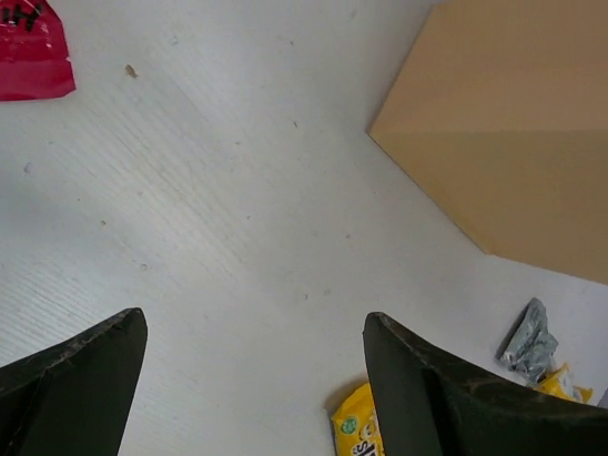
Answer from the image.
> Are my fingertips within 4.5 inches of the small yellow packet at pixel 358,441? Yes or no?
No
